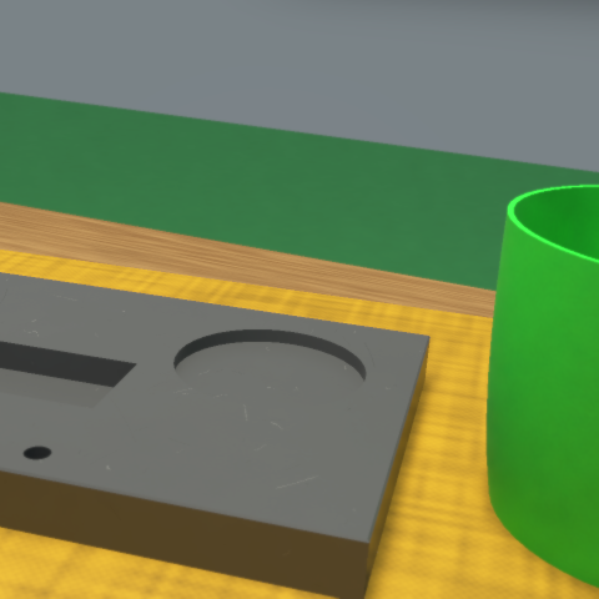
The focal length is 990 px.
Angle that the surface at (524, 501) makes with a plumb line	8 degrees
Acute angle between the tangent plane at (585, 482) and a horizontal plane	85 degrees
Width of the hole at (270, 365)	0.05 m
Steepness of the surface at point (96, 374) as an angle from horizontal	90 degrees
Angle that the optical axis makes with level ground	20 degrees
